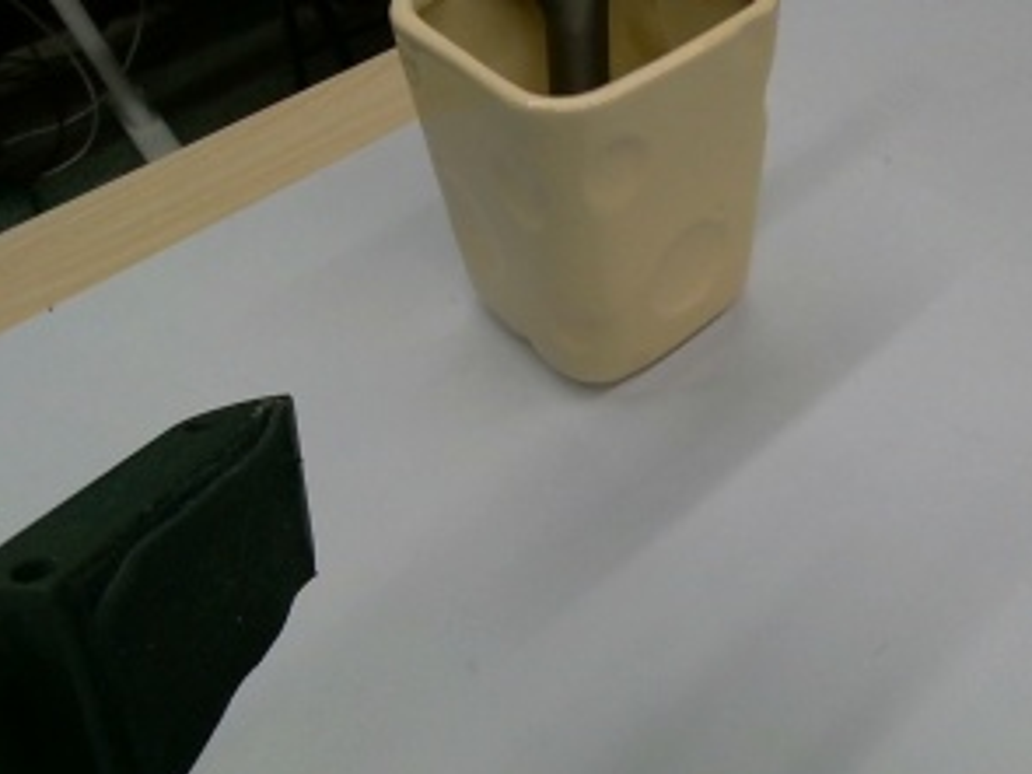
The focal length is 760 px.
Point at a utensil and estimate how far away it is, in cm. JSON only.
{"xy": [578, 36], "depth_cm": 21.2}
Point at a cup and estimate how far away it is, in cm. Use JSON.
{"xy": [610, 194], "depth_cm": 18.9}
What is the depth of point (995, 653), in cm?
20.3
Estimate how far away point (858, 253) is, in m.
0.29
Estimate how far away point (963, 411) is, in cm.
24.7
